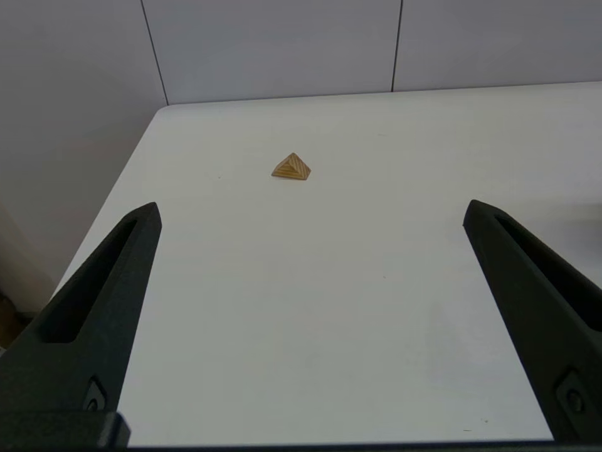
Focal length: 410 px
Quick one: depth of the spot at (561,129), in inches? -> That's 23.3 in.
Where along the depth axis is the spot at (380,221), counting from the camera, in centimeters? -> I'd estimate 44.8 cm.
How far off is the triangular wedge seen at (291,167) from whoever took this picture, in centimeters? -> Close to 52.1 cm.
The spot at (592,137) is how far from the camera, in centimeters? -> That's 57.1 cm.
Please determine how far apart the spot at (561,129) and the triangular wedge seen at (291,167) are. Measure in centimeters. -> It's about 40.1 cm.
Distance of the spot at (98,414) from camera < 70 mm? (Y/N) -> Y
